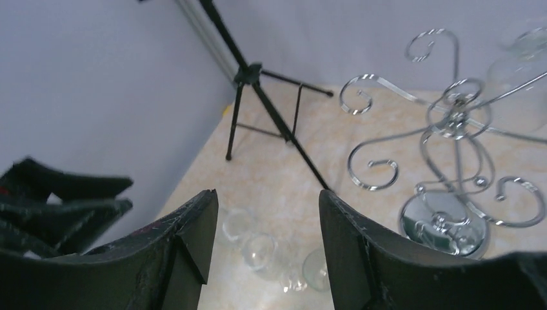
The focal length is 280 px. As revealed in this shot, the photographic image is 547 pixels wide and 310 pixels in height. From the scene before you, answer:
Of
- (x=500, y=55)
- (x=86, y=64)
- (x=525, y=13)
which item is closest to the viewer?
(x=525, y=13)

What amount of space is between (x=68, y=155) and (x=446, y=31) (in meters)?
0.90

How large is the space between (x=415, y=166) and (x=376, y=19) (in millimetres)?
339

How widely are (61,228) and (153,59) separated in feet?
2.09

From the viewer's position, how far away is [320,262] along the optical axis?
1.873ft

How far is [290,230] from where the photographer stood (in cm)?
63.7

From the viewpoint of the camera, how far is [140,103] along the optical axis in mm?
789

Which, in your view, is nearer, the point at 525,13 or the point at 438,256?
the point at 438,256

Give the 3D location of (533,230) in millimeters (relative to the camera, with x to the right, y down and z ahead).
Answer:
(438, 123, 464)

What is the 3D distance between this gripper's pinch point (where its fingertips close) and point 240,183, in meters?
0.64

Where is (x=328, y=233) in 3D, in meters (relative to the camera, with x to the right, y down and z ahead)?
(0.024, 0.034, 0.123)

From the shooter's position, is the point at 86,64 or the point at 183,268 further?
the point at 86,64

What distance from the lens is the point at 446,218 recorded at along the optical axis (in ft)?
1.65

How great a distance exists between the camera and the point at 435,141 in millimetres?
619

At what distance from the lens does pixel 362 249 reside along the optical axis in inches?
3.07

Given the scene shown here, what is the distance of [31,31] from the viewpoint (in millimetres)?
575

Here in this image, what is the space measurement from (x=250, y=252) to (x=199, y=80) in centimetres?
67.0

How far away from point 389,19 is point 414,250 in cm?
66.2

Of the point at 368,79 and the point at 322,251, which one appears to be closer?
the point at 322,251

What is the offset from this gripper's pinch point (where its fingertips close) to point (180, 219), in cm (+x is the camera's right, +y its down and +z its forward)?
(-2.9, 0.2, -4.9)

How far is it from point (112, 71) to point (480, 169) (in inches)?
34.36

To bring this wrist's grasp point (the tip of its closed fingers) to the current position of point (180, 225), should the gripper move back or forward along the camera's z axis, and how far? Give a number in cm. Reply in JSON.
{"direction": "back", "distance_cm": 5.5}

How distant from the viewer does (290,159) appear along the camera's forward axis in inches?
29.62

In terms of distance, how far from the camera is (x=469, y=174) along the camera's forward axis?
0.55 m

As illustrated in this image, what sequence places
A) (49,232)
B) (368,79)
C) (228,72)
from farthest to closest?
(228,72)
(368,79)
(49,232)

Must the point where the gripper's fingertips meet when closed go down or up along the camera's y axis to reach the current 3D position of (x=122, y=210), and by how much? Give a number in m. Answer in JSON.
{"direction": "down", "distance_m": 0.038}

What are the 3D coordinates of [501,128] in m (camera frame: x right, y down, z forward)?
(0.478, -0.060, 0.578)
